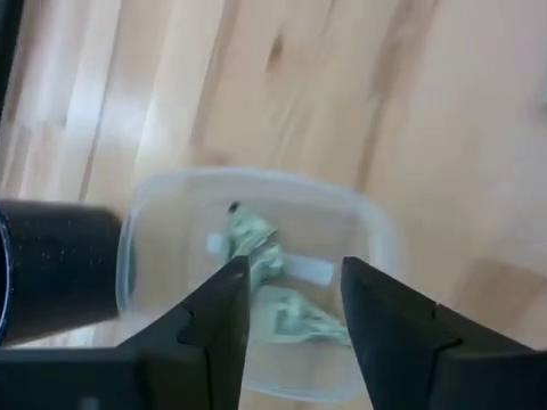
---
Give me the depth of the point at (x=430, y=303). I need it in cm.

7.6

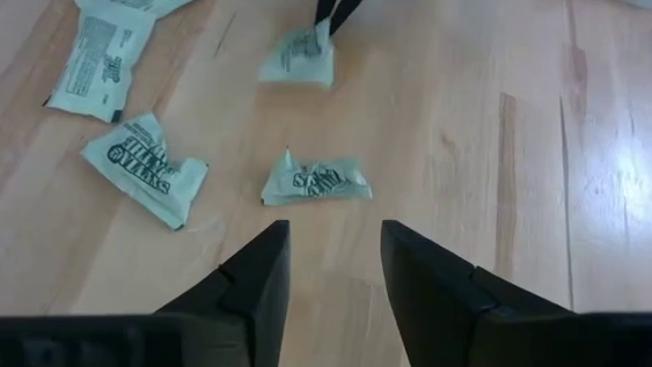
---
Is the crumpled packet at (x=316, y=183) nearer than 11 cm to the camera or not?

no

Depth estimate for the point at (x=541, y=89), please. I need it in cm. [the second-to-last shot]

16.4

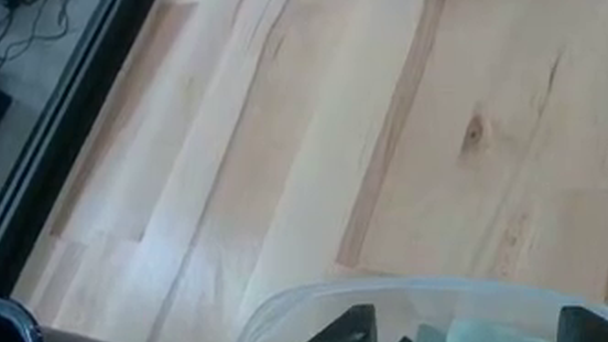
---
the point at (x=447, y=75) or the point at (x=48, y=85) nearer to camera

point at (x=447, y=75)

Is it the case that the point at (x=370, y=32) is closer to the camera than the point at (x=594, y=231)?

no

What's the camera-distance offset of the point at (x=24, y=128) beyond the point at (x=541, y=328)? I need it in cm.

227.2

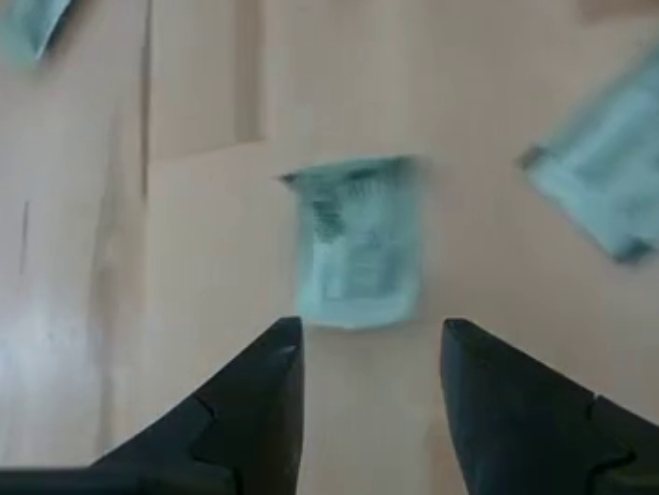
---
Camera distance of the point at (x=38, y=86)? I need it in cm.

22.3

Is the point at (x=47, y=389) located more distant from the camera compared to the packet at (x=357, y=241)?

yes

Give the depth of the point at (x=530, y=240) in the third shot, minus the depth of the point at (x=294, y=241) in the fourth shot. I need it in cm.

4.1

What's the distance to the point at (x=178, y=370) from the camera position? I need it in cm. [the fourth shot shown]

17.7

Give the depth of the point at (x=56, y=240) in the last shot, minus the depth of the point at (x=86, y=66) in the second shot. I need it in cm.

4.5

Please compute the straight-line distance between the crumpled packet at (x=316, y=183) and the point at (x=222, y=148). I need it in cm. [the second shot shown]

4.7

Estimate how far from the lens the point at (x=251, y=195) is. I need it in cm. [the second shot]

17.0

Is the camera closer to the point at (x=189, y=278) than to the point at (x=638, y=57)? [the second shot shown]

yes

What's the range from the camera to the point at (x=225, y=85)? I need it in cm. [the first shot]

23.5

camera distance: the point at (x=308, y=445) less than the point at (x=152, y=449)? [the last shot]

no

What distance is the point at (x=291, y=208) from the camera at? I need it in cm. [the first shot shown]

21.1

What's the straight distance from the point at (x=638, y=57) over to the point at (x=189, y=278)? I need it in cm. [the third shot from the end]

34.4

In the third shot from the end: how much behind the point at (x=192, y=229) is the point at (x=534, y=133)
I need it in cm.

7.3

